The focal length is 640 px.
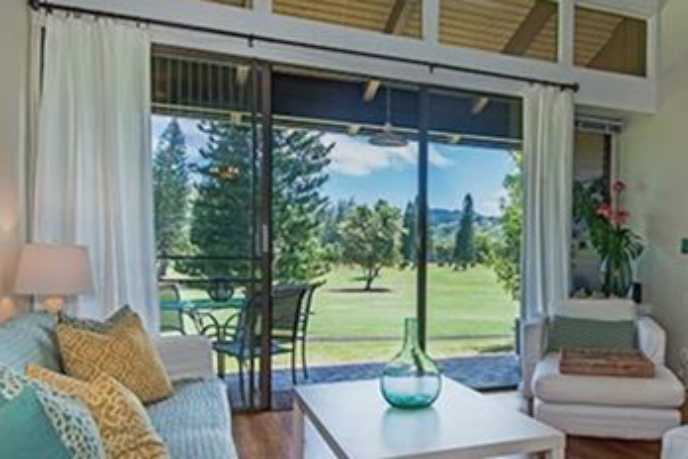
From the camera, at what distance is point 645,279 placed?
5086 mm

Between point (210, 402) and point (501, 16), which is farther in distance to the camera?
point (501, 16)

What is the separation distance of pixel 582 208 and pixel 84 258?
3.52m

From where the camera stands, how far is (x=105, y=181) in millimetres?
3949

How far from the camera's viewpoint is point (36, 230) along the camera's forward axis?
3826 mm

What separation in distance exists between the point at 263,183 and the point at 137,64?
95 cm

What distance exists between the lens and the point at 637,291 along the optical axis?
197 inches

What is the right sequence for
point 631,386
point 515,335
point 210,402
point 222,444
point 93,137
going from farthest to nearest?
point 515,335, point 93,137, point 631,386, point 210,402, point 222,444

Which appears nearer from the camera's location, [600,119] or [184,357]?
[184,357]

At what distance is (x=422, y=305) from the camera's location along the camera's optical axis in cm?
470

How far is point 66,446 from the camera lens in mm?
1374

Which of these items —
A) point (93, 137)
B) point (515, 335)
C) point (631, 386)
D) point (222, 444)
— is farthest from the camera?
point (515, 335)

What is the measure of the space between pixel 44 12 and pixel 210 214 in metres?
1.35

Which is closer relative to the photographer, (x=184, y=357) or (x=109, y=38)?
(x=184, y=357)

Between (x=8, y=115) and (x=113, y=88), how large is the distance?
2.12ft

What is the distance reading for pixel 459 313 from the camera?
16.0ft

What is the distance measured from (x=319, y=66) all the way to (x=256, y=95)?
1.49 ft

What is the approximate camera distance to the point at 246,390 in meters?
4.27

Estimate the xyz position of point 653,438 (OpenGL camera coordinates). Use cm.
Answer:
(166, -111, -313)

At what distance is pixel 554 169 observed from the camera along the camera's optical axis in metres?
4.74

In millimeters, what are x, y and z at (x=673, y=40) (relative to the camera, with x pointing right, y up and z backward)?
(2659, 1528, -4999)

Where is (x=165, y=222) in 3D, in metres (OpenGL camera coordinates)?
(-1.06, 0.02, -4.18)

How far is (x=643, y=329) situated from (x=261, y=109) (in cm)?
278
